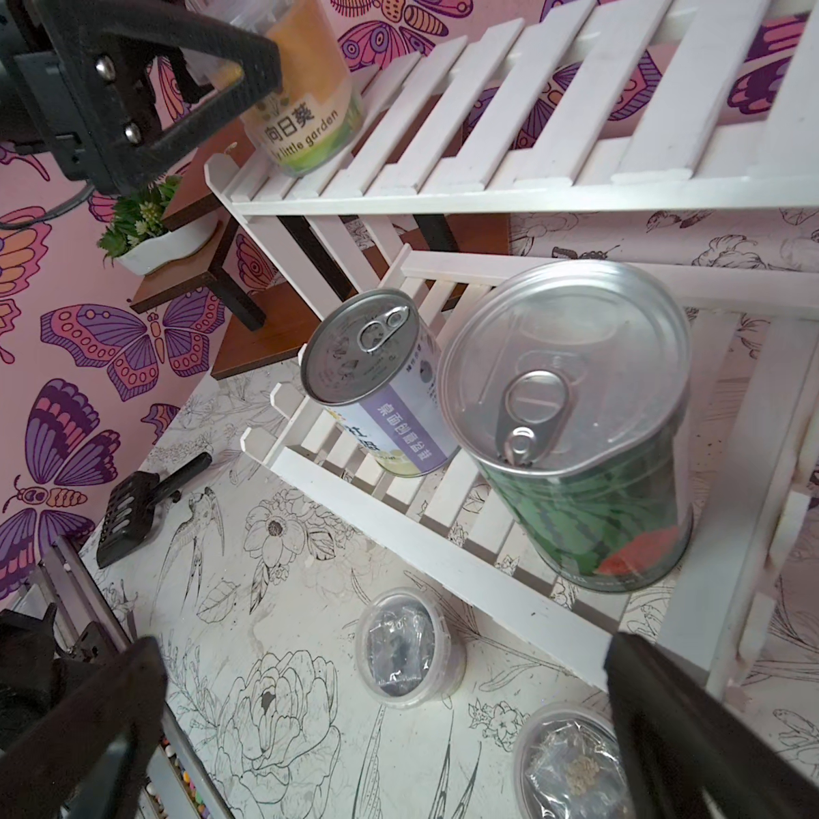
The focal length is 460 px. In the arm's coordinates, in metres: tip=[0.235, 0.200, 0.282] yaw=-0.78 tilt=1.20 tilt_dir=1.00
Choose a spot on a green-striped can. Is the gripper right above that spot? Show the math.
Green-striped can: at (564, 365)
Spot straight below the gripper: (581, 752)
Gap right in the image ≈ 0.048 m (measured parallel to the ground, though from here the point appears left of the landing spot)
Gap up in the image ≈ 0.078 m
Image right, in the arm's axes = (cos(yaw), sin(yaw)) = (cos(-0.78), sin(-0.78)) = (0.711, -0.703)
Image up, in the arm's axes = (-sin(yaw), cos(yaw)) = (0.703, 0.711)
Move = gap right · image right + gap up · image up = 0.048 · (0.711, -0.703) + 0.078 · (0.703, 0.711) = (0.089, 0.022) m
New position = tip + move = (0.235, 0.200) + (0.089, 0.022) = (0.324, 0.222) m
Distance to move = √(0.089² + 0.022²) = 0.092 m
Lined up (within 0.02 m)? 0.092 ≥ 0.02, so no
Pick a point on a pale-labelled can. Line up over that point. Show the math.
Pale-labelled can: at (368, 370)
Spot straight below the gripper: (581, 752)
Gap right in the image ≈ -0.044 m
Gap up in the image ≈ 0.142 m
Image right, in the arm's axes = (cos(yaw), sin(yaw)) = (cos(-0.78), sin(-0.78)) = (0.711, -0.703)
Image up, in the arm's axes = (-sin(yaw), cos(yaw)) = (0.703, 0.711)
Move = gap right · image right + gap up · image up = -0.044 · (0.711, -0.703) + 0.142 · (0.703, 0.711) = (0.069, 0.132) m
New position = tip + move = (0.235, 0.200) + (0.069, 0.132) = (0.304, 0.332) m
Distance to move = √(0.069² + 0.132²) = 0.149 m
Lined up before the move (within 0.02 m)? 0.149 ≥ 0.02, so no
